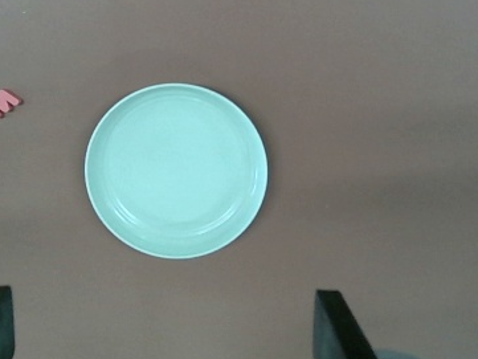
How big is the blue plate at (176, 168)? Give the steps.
Physical size ≈ 19.7 cm
Opposite edges: (85, 170), (266, 170)
Size in pixels = 266 - 85 = 181 px
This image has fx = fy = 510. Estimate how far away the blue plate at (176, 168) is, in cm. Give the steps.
Distance = focal length × physical size / size in pixels = 510 × 19.7 / 181 = 55.5 cm
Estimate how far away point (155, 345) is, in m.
0.621
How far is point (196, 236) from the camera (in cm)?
58.4
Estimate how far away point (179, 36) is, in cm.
55.1
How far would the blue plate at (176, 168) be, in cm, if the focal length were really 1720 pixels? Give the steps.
Distance = focal length × physical size / size in pixels = 1720 × 19.7 / 181 = 187.2 cm
